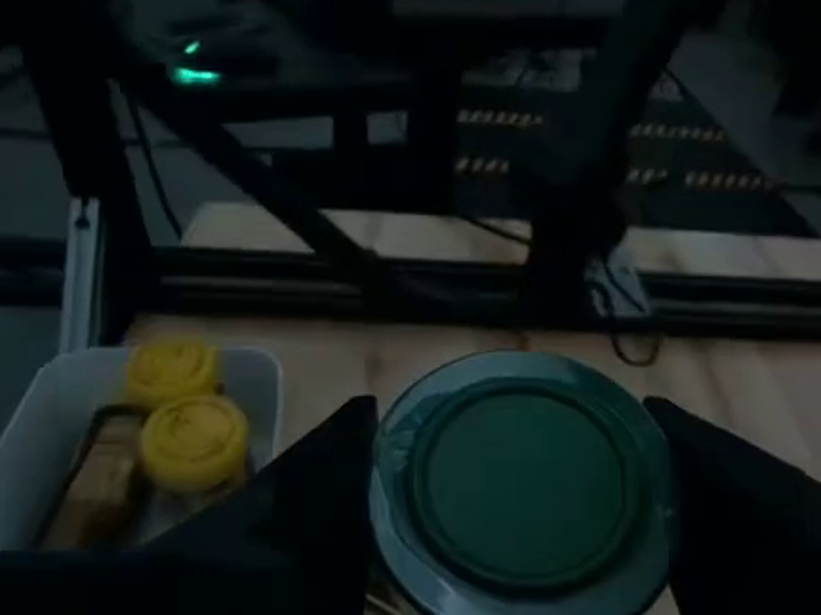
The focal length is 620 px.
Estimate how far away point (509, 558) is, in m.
0.08
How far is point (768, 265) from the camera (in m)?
0.66
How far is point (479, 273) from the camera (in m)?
0.57
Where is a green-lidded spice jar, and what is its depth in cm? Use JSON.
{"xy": [524, 471], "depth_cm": 8.9}
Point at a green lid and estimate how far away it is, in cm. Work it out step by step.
Position in the image: (416, 541)
Opposite edges: (370, 500), (673, 500)
Apparent size = 673 − 370 = 303 px
Physical size ≈ 4.3 cm
Distance = focal length × physical size ÷ apparent size = 620 × 4.3 ÷ 303 = 8.8 cm
